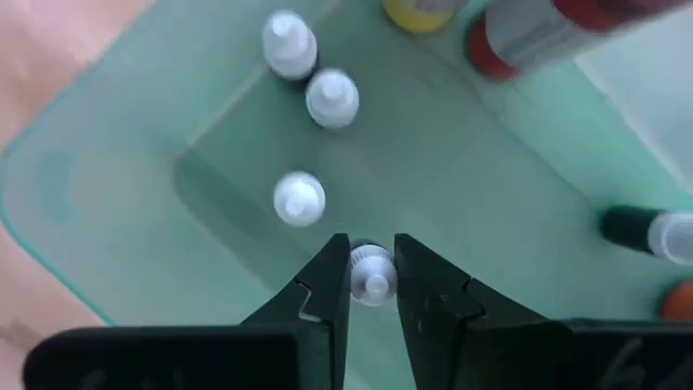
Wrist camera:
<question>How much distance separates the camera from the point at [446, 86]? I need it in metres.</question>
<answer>about 0.151 m</answer>
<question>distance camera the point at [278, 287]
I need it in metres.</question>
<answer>about 0.157 m</answer>
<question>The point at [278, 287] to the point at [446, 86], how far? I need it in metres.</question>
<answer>about 0.114 m</answer>
